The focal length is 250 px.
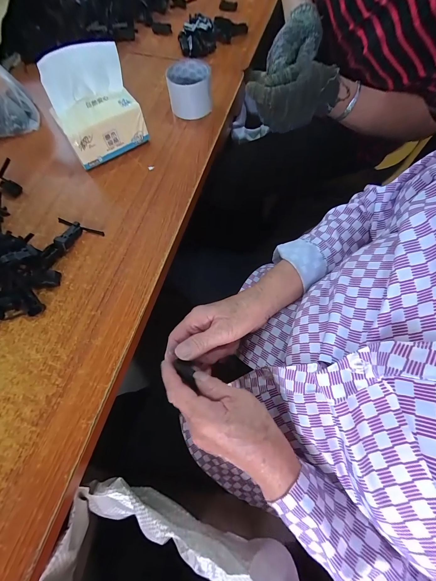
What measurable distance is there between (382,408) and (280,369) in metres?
0.09

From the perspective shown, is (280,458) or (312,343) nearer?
(280,458)

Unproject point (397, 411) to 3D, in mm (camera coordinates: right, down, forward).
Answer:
(134, 90, 184)

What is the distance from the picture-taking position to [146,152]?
1.515 ft

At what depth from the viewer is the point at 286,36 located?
41.1cm

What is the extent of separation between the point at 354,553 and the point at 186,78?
724 millimetres

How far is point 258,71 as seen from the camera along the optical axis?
714mm

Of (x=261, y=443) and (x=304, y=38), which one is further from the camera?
(x=304, y=38)

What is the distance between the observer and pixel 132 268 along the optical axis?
375mm

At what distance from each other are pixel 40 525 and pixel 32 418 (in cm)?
10.6

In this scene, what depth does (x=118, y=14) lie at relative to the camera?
59.4cm

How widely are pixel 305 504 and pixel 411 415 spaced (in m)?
0.12

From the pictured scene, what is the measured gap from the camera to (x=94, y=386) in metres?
0.31

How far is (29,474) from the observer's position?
0.905 ft

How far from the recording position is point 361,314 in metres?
0.23

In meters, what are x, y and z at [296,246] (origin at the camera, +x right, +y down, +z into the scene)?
(0.102, -0.058, 0.323)

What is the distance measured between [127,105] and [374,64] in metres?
0.44

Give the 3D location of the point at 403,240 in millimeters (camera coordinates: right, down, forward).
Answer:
(154, -42, 205)

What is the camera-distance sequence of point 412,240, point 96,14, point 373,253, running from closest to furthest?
point 412,240, point 373,253, point 96,14

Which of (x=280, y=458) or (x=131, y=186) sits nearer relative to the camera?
(x=280, y=458)

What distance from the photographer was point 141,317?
34.6cm

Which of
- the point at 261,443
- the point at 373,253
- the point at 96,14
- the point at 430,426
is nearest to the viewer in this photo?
the point at 430,426

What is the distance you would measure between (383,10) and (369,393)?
0.57 m
